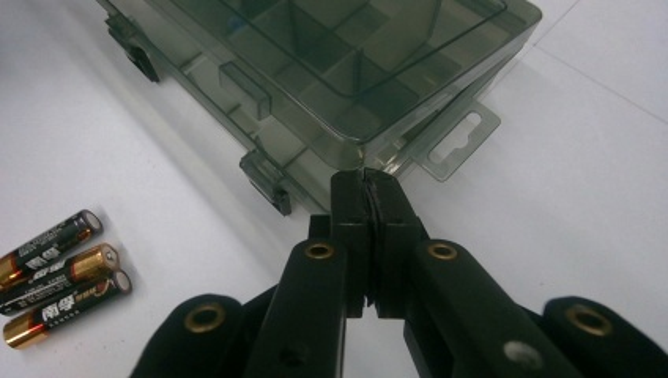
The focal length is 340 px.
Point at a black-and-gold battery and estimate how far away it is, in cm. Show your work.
Position in the image: (73, 232)
Opposite edges: (39, 236), (53, 259)
Apparent size = sqrt((53 - 39)**2 + (259 - 236)**2) = 27 px
True size ~ 1.2 cm
Distance from the camera = focal length * true size / apparent size = 340 * 1.2 / 27 = 15.1 cm
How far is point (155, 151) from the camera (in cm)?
18.7
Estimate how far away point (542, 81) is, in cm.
19.5
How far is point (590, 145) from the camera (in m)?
0.179
